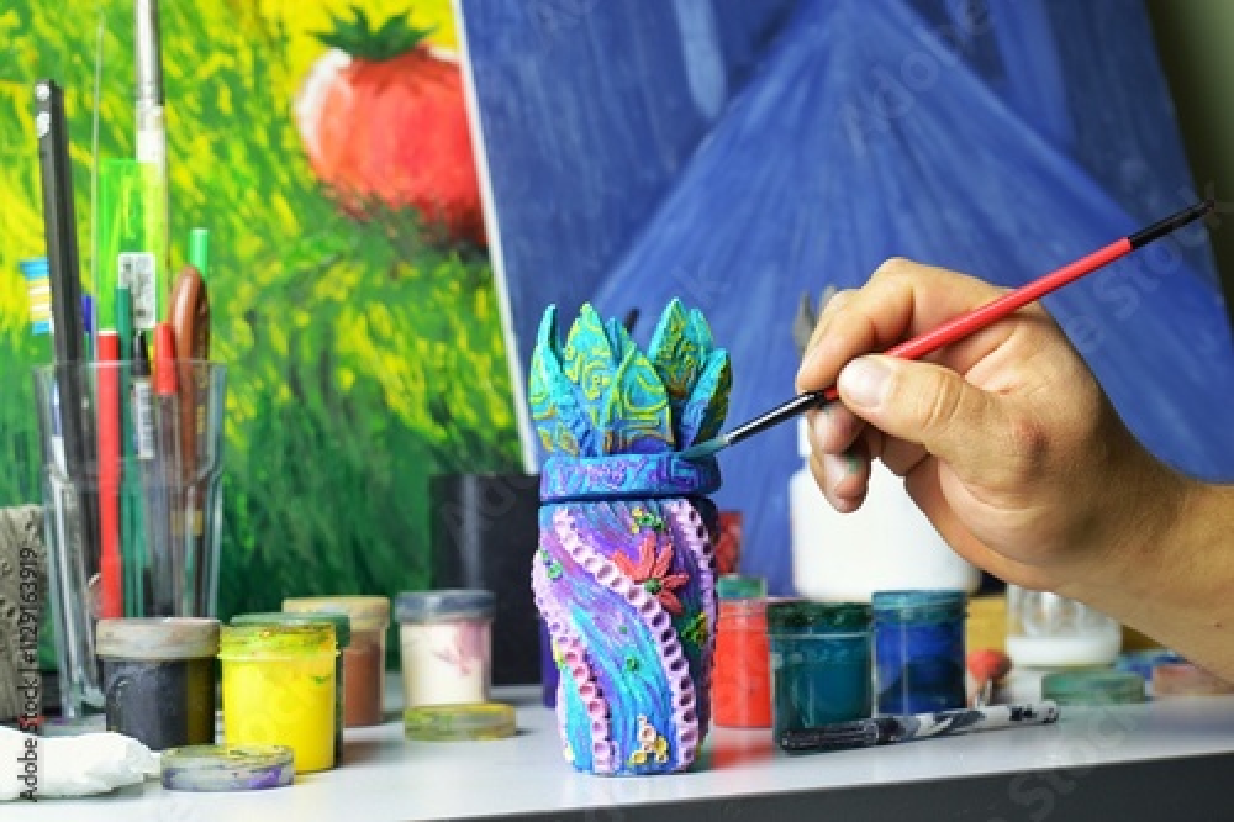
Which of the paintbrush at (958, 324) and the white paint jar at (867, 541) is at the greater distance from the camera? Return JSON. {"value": "white paint jar"}
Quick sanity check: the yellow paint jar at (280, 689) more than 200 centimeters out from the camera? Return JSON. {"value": false}
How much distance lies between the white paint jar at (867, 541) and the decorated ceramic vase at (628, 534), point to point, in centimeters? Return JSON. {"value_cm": 28.8}
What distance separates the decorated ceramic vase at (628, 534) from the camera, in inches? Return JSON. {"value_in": 33.6}
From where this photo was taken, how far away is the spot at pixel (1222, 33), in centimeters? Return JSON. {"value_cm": 132.1}
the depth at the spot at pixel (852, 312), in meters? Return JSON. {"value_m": 0.900}
